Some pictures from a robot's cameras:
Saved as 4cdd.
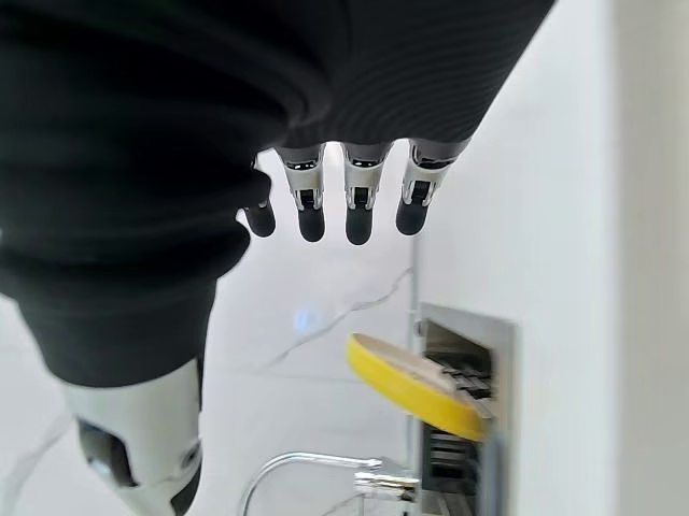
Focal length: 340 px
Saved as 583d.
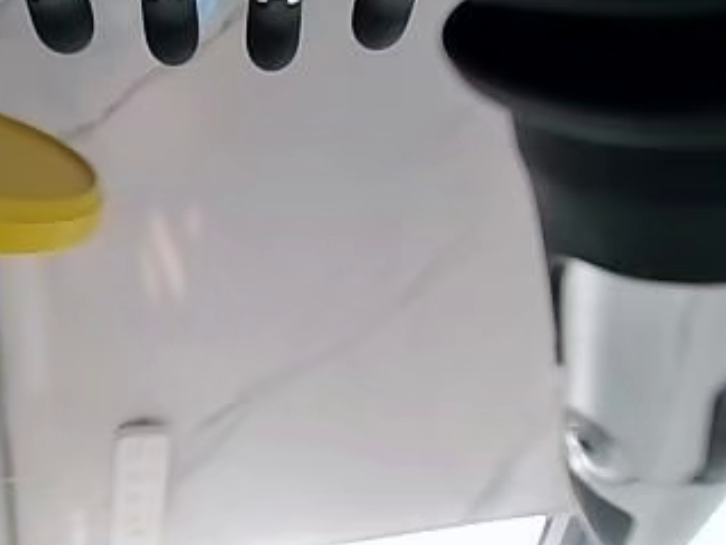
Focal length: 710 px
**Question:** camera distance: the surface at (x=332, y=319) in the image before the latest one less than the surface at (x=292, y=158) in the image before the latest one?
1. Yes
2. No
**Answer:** 2

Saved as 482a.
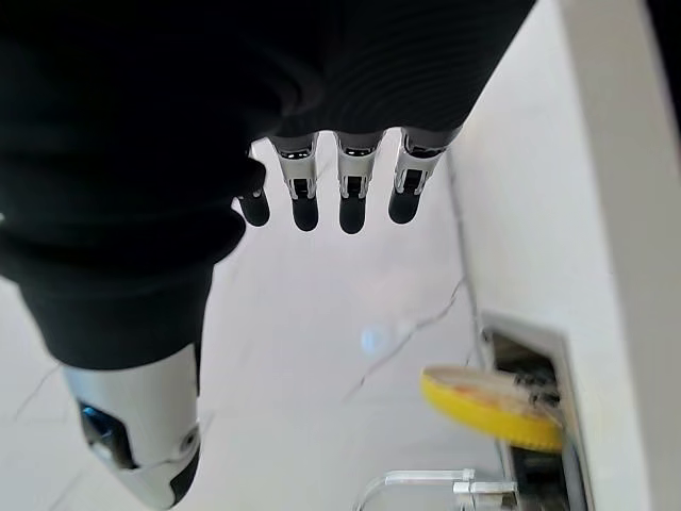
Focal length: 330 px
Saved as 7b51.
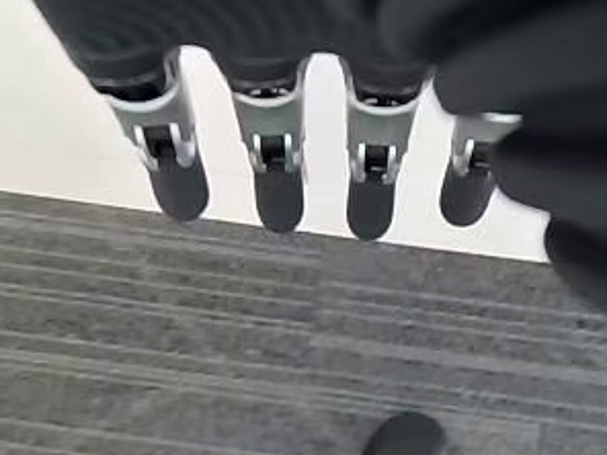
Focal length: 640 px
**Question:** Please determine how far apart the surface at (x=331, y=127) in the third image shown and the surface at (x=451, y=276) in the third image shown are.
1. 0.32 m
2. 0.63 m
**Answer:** 2

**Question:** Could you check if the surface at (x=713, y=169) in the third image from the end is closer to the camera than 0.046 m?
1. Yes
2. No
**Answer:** 2

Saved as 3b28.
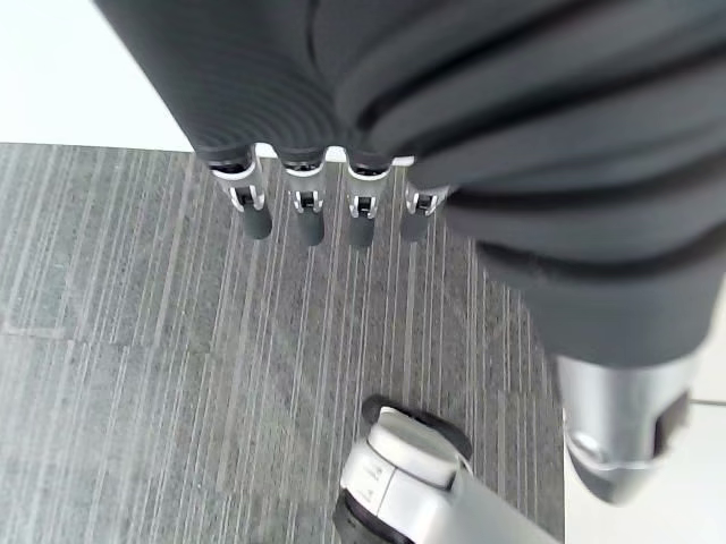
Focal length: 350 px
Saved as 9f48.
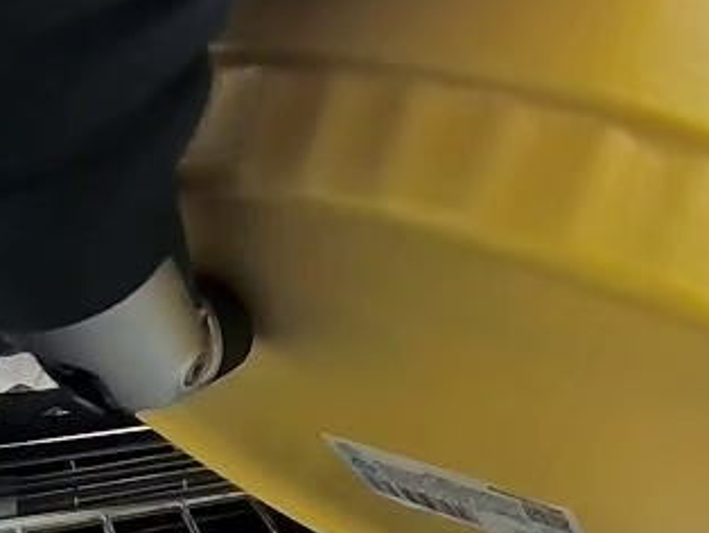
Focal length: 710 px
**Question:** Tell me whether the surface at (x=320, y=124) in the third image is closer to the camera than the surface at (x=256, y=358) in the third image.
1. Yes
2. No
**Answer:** 1

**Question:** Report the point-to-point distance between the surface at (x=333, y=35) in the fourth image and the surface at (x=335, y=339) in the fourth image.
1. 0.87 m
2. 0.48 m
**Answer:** 2

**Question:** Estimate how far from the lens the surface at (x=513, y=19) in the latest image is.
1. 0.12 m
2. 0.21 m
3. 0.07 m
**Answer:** 3

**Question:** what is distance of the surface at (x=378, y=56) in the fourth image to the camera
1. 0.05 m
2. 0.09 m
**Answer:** 2

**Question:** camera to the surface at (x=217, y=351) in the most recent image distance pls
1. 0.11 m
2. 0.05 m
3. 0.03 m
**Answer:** 1

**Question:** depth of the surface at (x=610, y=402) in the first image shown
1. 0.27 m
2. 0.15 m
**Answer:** 2

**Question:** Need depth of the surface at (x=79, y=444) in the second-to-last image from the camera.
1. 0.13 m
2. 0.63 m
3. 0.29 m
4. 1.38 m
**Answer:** 2

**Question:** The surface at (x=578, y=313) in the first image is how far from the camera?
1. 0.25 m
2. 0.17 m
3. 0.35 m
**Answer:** 2

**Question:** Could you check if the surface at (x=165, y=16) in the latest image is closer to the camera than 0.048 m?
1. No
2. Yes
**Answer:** 1

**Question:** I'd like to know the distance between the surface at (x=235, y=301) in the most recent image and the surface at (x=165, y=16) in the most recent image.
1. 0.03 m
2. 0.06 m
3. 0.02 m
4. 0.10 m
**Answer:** 2

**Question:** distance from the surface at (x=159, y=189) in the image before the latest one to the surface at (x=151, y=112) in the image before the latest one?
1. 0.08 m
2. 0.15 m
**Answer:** 2

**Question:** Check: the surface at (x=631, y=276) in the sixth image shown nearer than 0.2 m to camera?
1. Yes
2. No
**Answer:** 1

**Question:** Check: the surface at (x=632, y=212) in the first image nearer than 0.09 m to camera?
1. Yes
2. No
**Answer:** 2

